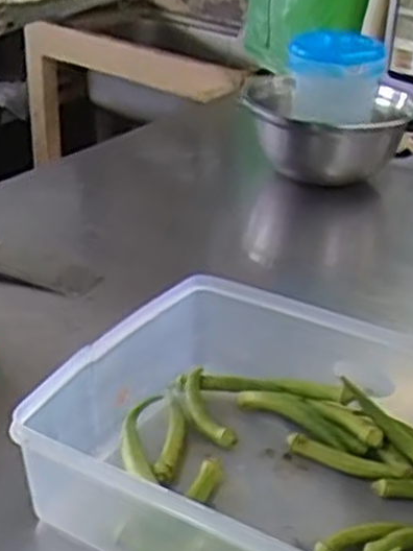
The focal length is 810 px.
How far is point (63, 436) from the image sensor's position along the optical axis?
67.7 centimetres

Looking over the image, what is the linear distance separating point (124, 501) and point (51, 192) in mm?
957

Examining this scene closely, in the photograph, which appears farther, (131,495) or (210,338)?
(210,338)

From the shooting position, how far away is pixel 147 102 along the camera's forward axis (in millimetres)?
2124

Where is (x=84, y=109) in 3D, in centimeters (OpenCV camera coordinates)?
(-32.8, -44.9, 230.5)

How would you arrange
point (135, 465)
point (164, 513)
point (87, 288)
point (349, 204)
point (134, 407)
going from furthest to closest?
1. point (349, 204)
2. point (87, 288)
3. point (134, 407)
4. point (135, 465)
5. point (164, 513)

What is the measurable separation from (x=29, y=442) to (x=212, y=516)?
0.15m

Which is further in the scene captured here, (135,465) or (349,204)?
(349,204)

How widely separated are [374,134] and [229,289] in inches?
21.46

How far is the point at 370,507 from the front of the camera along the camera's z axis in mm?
661

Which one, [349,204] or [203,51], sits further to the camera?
[203,51]

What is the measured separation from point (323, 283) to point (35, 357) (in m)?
0.38

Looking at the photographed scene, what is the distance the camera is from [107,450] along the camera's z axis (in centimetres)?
73.6

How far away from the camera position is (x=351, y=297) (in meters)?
0.99

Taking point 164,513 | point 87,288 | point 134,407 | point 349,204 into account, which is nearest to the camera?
point 164,513

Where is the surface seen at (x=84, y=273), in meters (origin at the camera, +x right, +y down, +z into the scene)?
(-0.149, 0.000, 1.014)

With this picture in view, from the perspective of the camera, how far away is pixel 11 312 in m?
0.94

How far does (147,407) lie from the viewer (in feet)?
2.51

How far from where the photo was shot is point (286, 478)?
0.69m

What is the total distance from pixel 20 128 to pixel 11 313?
1503mm

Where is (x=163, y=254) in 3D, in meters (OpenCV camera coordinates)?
(-0.056, -0.027, 1.076)

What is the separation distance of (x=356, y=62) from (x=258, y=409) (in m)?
0.64

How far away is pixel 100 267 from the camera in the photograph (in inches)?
40.89
